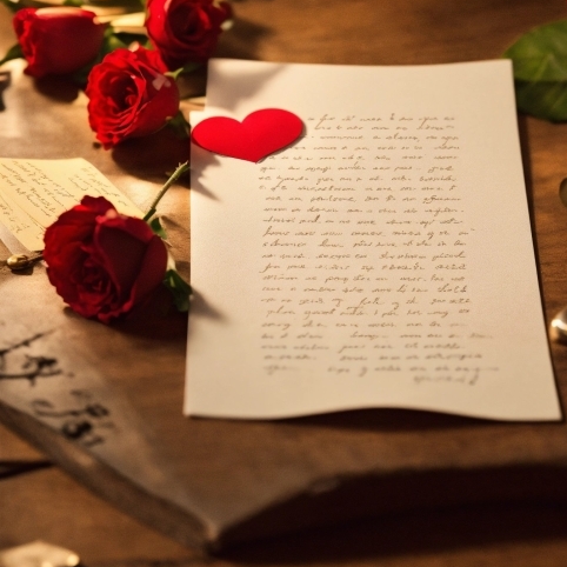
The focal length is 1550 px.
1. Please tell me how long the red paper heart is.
0.055 m
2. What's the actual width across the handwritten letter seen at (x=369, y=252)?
0.163 m
